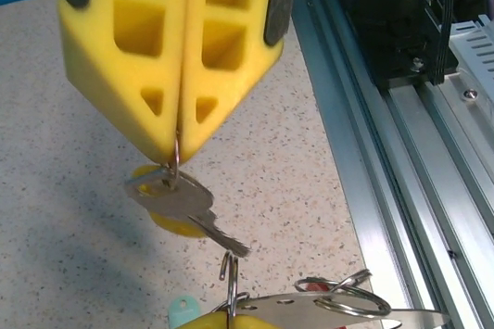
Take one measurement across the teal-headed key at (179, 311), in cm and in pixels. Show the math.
Real size ≈ 2.3 cm
Edge pixels: (167, 317), (197, 303)
Size in pixels = √((197 − 167)² + (317 − 303)²) = 33 px
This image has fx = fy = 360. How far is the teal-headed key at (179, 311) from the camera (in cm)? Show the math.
Distance from the camera = focal length × real size / size in pixels = 360 × 2.3 / 33 = 25.1 cm
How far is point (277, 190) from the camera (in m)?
0.288
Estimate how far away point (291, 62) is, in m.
0.365
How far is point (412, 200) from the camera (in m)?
0.262
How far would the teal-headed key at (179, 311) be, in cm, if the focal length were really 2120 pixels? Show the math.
Distance from the camera = focal length × real size / size in pixels = 2120 × 2.3 / 33 = 147.8 cm
